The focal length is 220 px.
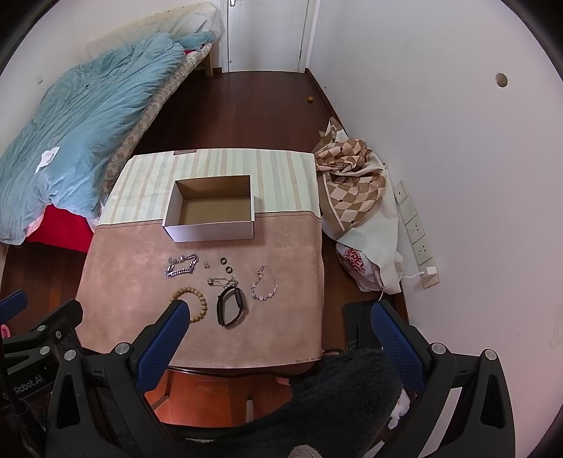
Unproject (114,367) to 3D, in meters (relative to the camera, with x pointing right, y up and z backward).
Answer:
(-0.061, -0.047, -0.051)

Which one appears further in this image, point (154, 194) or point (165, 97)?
point (165, 97)

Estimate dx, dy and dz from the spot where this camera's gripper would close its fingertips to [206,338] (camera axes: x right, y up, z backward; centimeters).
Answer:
(-13.7, -14.8, -23.0)

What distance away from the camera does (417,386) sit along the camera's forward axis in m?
0.056

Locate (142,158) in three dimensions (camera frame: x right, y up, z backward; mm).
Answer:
(-438, 260, -557)

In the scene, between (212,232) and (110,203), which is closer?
(212,232)

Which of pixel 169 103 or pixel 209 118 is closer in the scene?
pixel 209 118

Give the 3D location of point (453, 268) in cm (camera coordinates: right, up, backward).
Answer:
(56.2, -9.5, -53.0)

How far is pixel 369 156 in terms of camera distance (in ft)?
3.143

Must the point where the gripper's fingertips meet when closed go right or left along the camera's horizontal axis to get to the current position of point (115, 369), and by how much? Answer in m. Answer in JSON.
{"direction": "left", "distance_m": 0.061}

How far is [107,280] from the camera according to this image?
0.380 metres

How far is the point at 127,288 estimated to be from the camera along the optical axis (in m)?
0.381

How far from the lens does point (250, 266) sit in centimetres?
43.4

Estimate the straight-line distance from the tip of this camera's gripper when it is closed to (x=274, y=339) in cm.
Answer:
28.5

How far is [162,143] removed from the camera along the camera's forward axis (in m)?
1.227

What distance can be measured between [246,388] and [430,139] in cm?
113.4

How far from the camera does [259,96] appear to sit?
1591 mm

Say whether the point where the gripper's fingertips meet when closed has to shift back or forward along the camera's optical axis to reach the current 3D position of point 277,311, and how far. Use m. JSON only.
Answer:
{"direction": "forward", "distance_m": 0.268}

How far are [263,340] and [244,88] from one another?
2.090m

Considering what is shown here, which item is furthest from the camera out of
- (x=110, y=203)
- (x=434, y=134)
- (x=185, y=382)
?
(x=185, y=382)

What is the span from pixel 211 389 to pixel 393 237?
3.030 ft

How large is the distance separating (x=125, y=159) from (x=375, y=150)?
113.4cm

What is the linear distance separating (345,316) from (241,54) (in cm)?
259.3

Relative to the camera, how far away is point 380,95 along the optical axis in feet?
2.678

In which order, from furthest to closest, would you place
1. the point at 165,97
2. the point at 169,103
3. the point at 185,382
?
1. the point at 169,103
2. the point at 165,97
3. the point at 185,382

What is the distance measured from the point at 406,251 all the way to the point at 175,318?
0.899m

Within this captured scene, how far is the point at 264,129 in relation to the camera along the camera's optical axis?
4.446 feet
